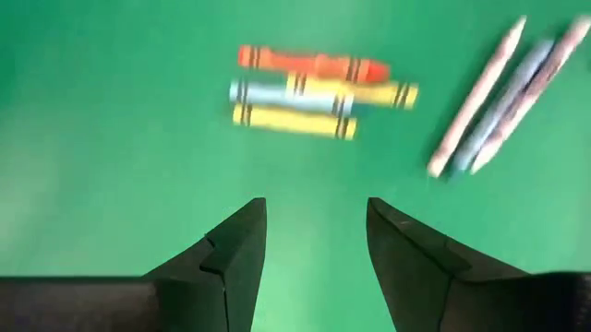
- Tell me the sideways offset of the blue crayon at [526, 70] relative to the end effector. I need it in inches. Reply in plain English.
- Centering the tool tip on the blue crayon at [526, 70] calls for a sideways translation of 4.7 inches to the right.
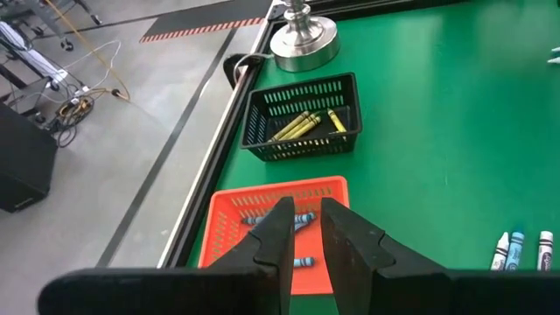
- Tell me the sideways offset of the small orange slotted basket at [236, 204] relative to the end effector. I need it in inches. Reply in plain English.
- Centering the tool tip on the small orange slotted basket at [236, 204] calls for a sideways translation of 2.6 inches to the left.
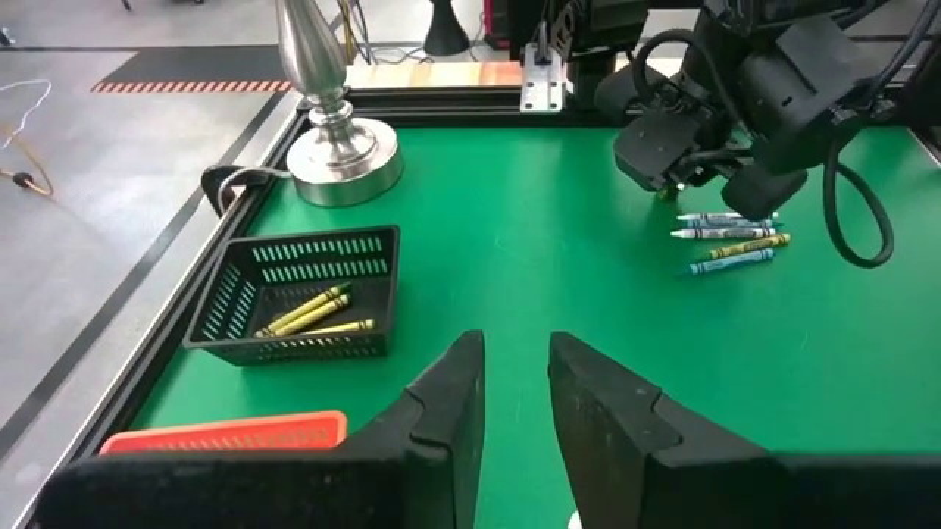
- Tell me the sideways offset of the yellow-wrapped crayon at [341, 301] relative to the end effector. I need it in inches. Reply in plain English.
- Centering the tool tip on the yellow-wrapped crayon at [341, 301] calls for a sideways translation of 5.0 inches to the left.
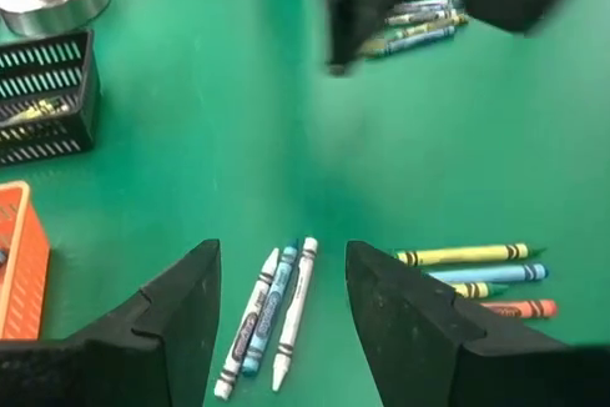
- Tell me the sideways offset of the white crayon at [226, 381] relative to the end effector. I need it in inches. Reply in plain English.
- Centering the tool tip on the white crayon at [226, 381] calls for a sideways translation of 0.9 inches to the left.
